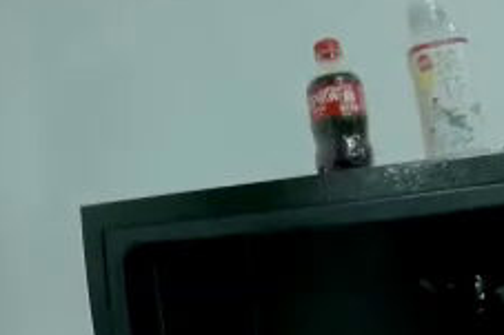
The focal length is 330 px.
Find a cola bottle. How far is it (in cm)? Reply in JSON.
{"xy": [334, 98], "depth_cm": 32.2}
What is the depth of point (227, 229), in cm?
21.8
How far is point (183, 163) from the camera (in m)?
0.66
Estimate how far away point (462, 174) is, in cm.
18.6
